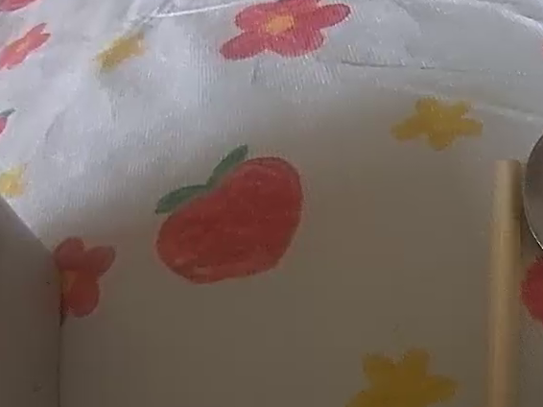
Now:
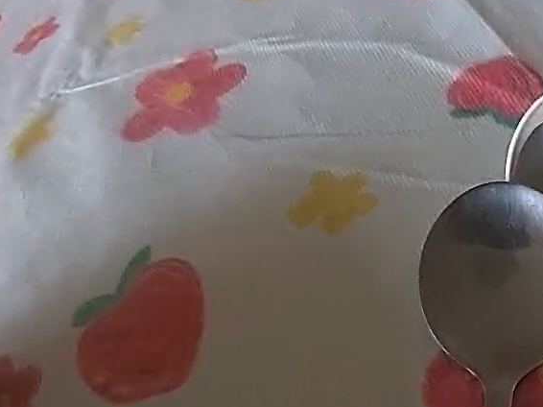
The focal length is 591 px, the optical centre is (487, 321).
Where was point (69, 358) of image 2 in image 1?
[148, 241]
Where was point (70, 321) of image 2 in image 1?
[153, 208]
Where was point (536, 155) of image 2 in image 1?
out of view
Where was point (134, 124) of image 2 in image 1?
[234, 45]
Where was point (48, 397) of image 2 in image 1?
[120, 276]
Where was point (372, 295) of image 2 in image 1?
[475, 203]
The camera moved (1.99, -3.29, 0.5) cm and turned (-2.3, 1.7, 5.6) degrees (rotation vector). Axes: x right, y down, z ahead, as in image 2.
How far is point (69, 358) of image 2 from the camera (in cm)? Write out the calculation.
Same point in image 1: (148, 241)
Lens distortion: too large to triangulate
Depth: about 15.4 cm
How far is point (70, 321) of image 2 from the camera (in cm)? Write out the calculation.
Same point in image 1: (153, 208)
Lens distortion: too large to triangulate
Depth: about 16.0 cm
